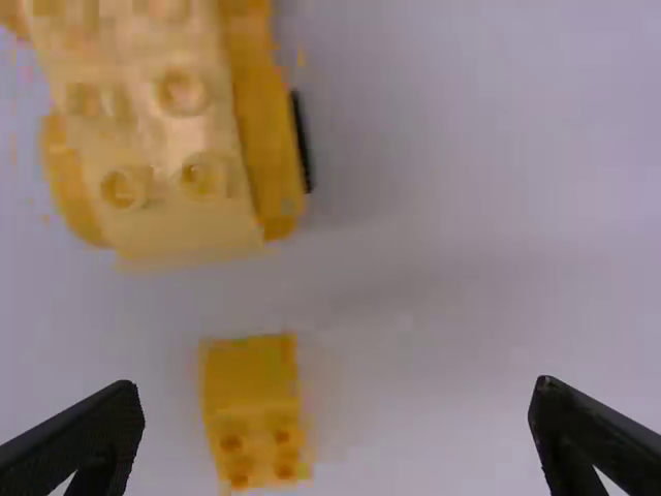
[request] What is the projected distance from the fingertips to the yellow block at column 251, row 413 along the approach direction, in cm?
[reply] 1.3 cm.
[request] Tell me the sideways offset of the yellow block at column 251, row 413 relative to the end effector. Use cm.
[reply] Left 2.4 cm.
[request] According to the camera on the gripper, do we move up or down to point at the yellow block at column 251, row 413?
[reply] Down.
